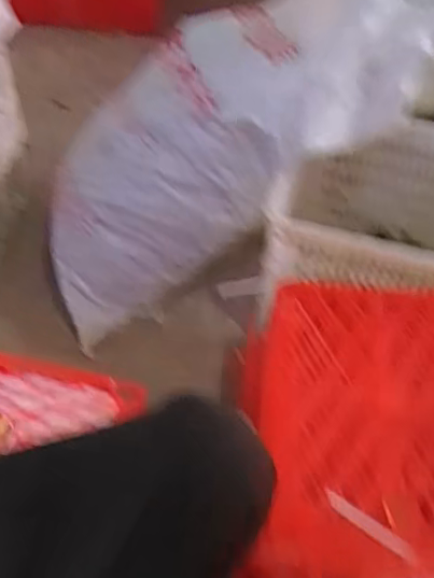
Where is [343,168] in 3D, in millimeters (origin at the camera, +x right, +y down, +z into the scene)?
(225, -215, 1151)

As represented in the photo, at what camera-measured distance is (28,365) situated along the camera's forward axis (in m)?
0.844

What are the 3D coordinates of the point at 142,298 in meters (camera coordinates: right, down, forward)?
(-0.124, 0.017, 1.080)

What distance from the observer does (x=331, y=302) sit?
893mm

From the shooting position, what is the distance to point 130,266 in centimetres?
105.8

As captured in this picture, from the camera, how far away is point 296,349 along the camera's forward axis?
81.2 centimetres

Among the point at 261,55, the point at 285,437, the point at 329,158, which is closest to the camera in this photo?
the point at 285,437

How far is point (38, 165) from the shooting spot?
1185 mm

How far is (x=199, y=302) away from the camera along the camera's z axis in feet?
3.742

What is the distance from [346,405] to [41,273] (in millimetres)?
674

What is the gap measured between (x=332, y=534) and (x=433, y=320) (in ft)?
1.138

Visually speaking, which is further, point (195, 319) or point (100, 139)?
point (195, 319)

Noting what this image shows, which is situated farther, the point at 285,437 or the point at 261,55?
the point at 261,55

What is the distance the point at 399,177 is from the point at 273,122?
292 mm

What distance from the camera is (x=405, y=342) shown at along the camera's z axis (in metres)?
0.833

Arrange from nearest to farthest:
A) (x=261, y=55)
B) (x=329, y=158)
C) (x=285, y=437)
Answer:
(x=285, y=437)
(x=261, y=55)
(x=329, y=158)

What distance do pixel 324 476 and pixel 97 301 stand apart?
1.748 feet

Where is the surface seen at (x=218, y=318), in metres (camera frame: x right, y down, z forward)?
(0.002, 0.052, 1.151)

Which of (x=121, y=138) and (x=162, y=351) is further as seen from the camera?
(x=162, y=351)

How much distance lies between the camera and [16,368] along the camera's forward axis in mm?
838

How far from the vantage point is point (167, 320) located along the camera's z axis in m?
1.150

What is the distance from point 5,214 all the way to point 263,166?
520 millimetres

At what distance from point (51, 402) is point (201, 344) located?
15.92 inches
